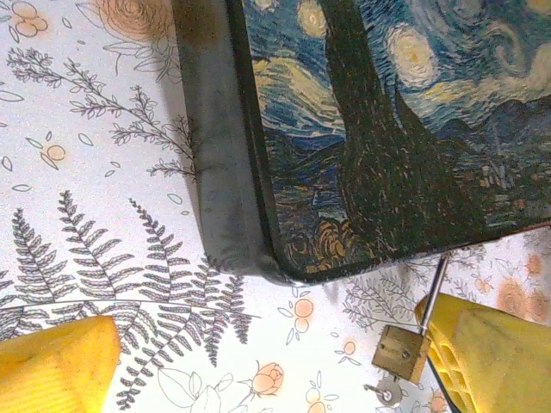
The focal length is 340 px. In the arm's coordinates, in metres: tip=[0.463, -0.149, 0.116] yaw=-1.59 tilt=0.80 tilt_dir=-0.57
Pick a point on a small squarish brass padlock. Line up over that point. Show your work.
Small squarish brass padlock: at (400, 353)
Going straight down, the gripper lands at: (198, 306)
Error right in the image ≈ 0.111 m
Error up in the image ≈ -0.030 m
Image right, in the arm's axes = (cos(yaw), sin(yaw)) = (cos(-1.59), sin(-1.59)) = (-0.019, -1.000)
Image up, in the arm's axes = (-sin(yaw), cos(yaw)) = (1.000, -0.019)
Move = error right × image right + error up × image up = 0.111 × (-0.019, -1.000) + (-0.030) × (1.000, -0.019) = (-0.032, -0.110) m
Goal = tip + move = (0.463, -0.149) + (-0.032, -0.110) = (0.431, -0.259) m
Distance to move = √((-0.032)² + (-0.110)²) = 0.115 m
Lined up to begin with (within 0.02 m)? 0.115 ≥ 0.02, so no
